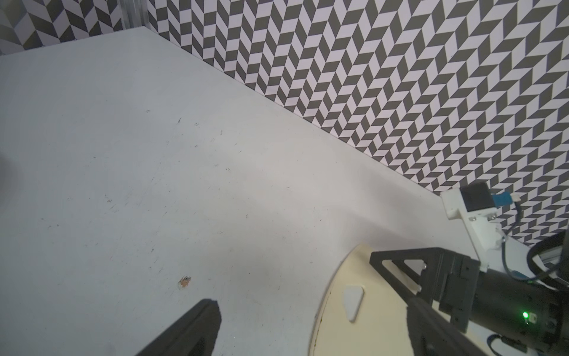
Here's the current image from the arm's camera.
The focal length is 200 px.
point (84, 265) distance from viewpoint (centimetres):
17.8
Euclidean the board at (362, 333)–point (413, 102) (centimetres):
41.9
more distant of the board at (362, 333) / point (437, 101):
point (437, 101)
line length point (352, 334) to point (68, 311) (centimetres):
26.9
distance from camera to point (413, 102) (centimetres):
42.7
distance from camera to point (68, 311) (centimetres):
15.9
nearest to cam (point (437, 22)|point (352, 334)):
point (352, 334)
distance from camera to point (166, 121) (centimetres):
31.5
